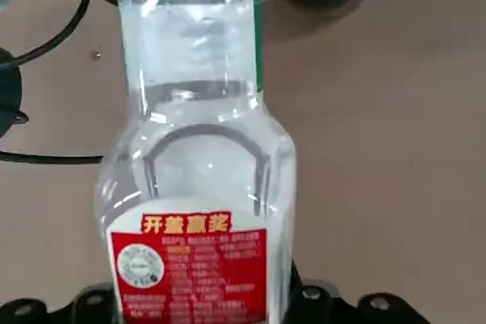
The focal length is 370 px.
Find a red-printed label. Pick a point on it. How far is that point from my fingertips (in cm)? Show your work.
Where the fingertips would meet: at (217, 256), depth: about 15.6 cm
Red-printed label: at (189, 272), depth: about 9.6 cm
Forward = object depth - fingertip depth = 9.6 - 15.6 = -6.0 cm
Right of the fingertips: about -0.4 cm
Down from the fingertips: about -1.7 cm
Total distance = sqrt(forward^2 + right^2 + down^2) = sqrt((-6.0)^2 + (-0.4)^2 + (-1.7)^2) = 6.2 cm
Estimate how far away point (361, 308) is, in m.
0.10
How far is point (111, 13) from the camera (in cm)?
59.4
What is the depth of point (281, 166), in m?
0.11
